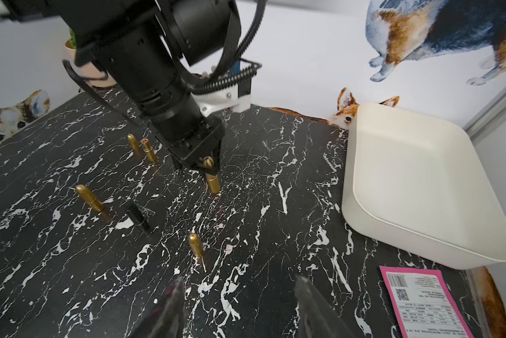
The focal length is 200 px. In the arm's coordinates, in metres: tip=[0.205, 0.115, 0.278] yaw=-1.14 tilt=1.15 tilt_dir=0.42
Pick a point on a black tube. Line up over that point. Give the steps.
Black tube: at (137, 215)
Spot straight below the gripper: (240, 331)
Offset right in the picture ~ -0.187 m
Offset up in the picture ~ 0.152 m
Picture right, in the arm's axes = (cos(yaw), sin(yaw)) = (cos(-1.14), sin(-1.14)) = (0.418, -0.909)
Picture up, in the arm's axes = (-sin(yaw), cos(yaw)) = (0.909, 0.418)
Move = offset right * picture right + offset up * picture up = -0.187 * (0.418, -0.909) + 0.152 * (0.909, 0.418) = (0.060, 0.234) m
Target = tip + move = (0.205, 0.115) + (0.060, 0.234) = (0.265, 0.349) m
Distance to move = sqrt(0.060**2 + 0.234**2) = 0.242 m
Lined up before moving (within 0.02 m)? 0.242 >= 0.02, so no
